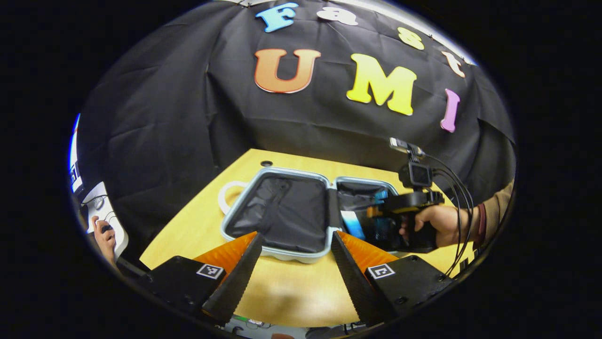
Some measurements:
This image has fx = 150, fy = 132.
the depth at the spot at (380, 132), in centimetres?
About 60.6 cm
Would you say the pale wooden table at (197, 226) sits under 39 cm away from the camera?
Yes
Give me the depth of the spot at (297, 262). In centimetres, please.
About 25.0 cm
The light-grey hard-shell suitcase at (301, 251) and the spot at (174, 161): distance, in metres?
About 0.754 m
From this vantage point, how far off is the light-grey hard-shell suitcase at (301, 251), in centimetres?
About 23.4 cm
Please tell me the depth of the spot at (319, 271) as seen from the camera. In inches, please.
About 9.3 in
